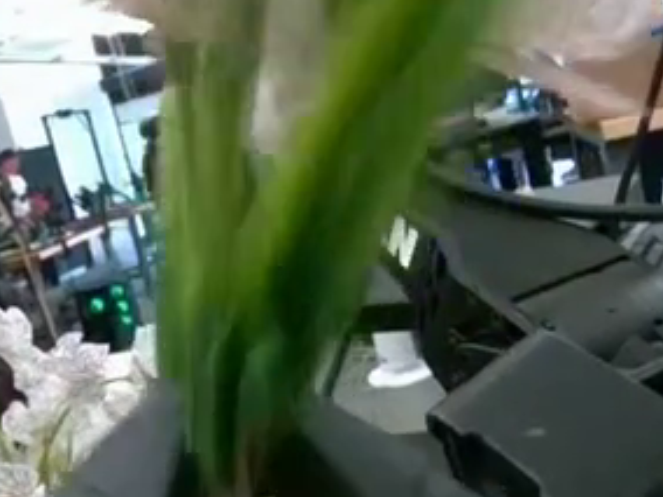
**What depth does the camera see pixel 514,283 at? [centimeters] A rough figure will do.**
26

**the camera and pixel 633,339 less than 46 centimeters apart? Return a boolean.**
True

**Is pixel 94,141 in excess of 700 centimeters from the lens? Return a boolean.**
False

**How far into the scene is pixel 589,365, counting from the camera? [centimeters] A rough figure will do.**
17

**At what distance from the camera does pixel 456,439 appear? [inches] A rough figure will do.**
6

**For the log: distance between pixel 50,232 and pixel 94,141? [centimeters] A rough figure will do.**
80

